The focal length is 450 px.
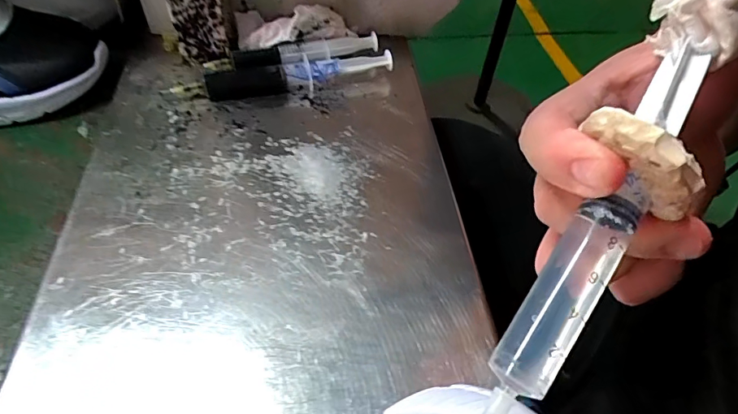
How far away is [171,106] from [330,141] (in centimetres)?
12.3

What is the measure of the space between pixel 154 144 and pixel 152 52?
120mm

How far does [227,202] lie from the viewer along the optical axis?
0.28 metres

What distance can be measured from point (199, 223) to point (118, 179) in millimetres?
67

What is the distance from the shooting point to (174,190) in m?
0.28

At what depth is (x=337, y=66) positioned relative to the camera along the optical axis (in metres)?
0.36

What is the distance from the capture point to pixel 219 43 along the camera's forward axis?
363mm

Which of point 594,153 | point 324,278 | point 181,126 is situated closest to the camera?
point 594,153

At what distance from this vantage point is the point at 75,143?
34.3 cm

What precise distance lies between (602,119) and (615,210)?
26 millimetres

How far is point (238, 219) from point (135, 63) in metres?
0.20

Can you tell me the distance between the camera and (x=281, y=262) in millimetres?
257

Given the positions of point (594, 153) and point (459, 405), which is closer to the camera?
point (594, 153)

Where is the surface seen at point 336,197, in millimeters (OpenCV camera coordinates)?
(-21, -6, 290)

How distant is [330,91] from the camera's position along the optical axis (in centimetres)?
36.0

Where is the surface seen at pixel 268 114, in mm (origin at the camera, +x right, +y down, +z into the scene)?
(-76, -70, 342)

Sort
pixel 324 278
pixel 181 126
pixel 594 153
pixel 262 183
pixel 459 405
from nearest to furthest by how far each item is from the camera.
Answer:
pixel 594 153, pixel 459 405, pixel 324 278, pixel 262 183, pixel 181 126

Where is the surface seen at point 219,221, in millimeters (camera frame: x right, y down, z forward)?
(-90, 9, 273)

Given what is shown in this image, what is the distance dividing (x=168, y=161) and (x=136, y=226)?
0.06 metres

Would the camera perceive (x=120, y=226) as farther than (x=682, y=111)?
Yes

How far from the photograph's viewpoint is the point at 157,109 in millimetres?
333

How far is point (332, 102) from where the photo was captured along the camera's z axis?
353mm
